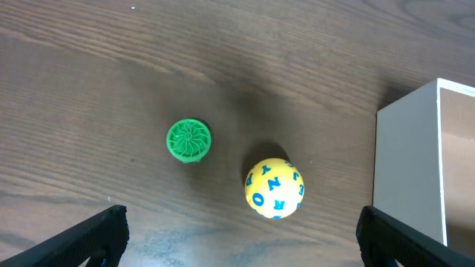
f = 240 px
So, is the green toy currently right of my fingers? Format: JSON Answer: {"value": false}
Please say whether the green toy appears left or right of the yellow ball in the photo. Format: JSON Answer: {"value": "left"}
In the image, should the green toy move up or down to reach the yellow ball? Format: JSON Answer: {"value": "down"}
